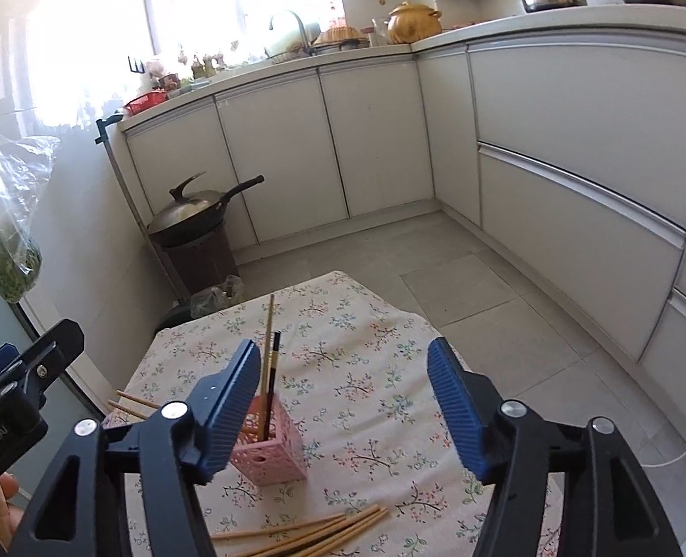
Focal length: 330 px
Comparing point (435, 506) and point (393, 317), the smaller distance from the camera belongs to point (435, 506).
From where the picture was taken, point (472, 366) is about 736 mm away.
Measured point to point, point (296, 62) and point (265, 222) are 659 mm apart.
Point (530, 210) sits 775 mm from the camera.
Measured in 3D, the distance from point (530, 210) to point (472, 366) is 447 mm.
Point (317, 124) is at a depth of 1150 mm.
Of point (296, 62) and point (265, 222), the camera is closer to point (296, 62).
